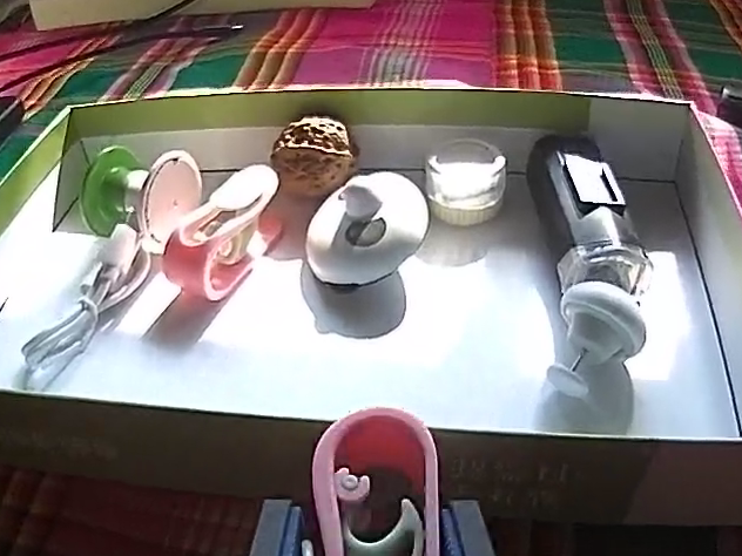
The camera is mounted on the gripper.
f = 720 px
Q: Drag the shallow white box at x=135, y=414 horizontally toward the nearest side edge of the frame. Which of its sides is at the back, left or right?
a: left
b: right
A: b: right
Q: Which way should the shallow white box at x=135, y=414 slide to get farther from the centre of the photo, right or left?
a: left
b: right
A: a: left
